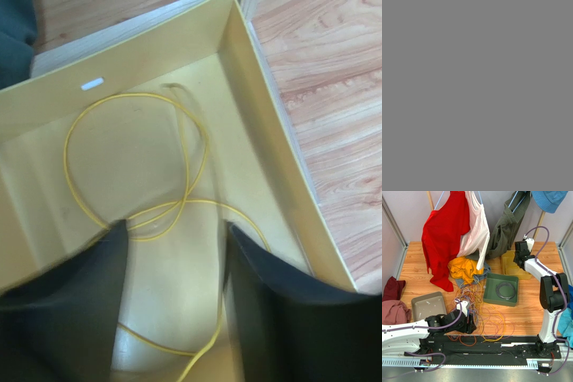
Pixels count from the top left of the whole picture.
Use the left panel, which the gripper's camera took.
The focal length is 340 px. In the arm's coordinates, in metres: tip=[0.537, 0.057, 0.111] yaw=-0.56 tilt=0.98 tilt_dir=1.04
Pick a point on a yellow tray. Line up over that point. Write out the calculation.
Yellow tray: at (129, 53)
Spot straight below the gripper: (183, 227)
Offset right in the picture: about -0.028 m
Offset up in the picture: about 0.101 m
Picture right, in the arm's axes = (cos(yaw), sin(yaw)) = (cos(-0.56), sin(-0.56)) = (0.847, -0.531)
Picture up, in the arm's axes = (-sin(yaw), cos(yaw)) = (0.531, 0.847)
Move = offset right * picture right + offset up * picture up = -0.028 * (0.847, -0.531) + 0.101 * (0.531, 0.847) = (0.030, 0.100) m
New position = tip + move = (0.537, 0.057) + (0.030, 0.100) = (0.567, 0.157) m
Distance to move = sqrt(0.030^2 + 0.100^2) = 0.104 m
Lined up to begin with (within 0.02 m)? 0.104 >= 0.02, so no
